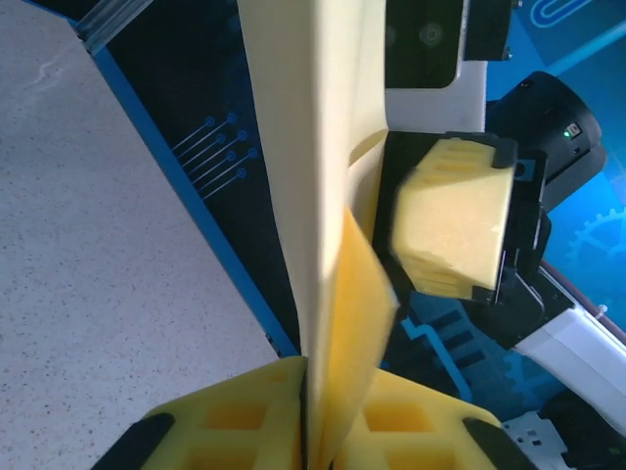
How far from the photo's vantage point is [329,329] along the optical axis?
0.063 metres

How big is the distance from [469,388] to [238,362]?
39.7 cm

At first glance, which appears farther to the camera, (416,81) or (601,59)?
(601,59)

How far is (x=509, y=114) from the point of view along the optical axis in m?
0.217

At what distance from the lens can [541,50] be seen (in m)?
0.490

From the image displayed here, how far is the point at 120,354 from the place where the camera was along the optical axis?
0.395 m

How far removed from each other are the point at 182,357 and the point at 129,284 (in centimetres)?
11.0

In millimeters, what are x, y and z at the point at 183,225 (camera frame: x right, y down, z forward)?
(-211, -14, 619)

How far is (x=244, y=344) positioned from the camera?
0.594 metres

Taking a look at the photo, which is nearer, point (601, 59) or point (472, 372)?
point (601, 59)

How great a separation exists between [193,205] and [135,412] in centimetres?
39.4

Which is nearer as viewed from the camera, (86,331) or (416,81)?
(416,81)

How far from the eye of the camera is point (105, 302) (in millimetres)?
412

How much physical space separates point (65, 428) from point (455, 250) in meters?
0.361

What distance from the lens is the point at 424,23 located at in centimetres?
15.0

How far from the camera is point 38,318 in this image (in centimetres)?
34.1

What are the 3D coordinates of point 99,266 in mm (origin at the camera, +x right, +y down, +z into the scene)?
(-243, 37, 430)
